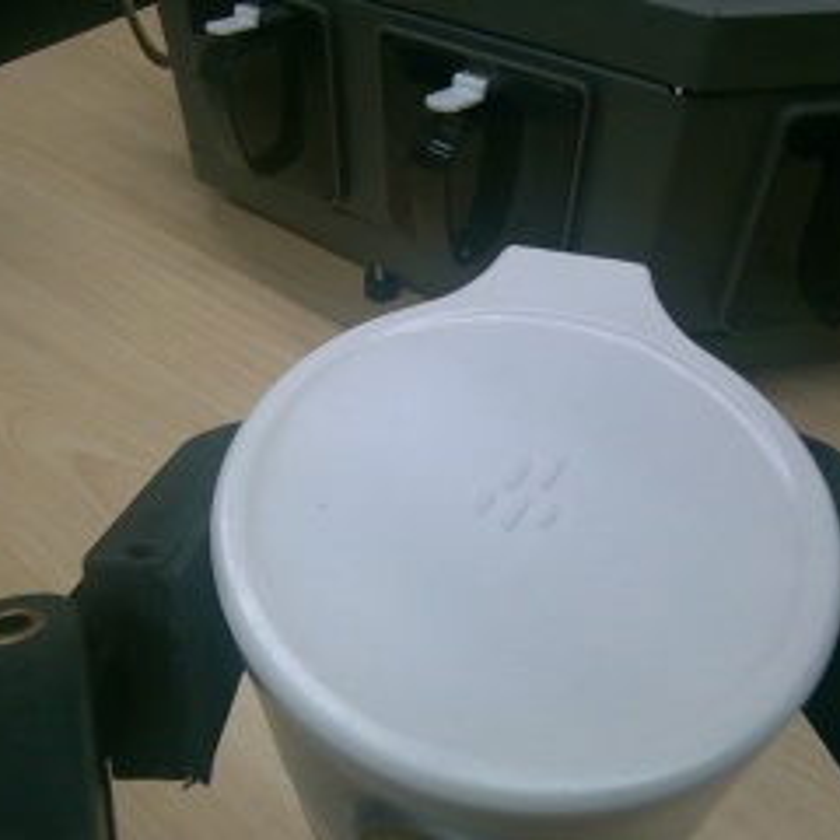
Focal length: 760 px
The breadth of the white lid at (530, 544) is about 5.9 cm.
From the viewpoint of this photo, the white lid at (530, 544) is 7.4 cm away.
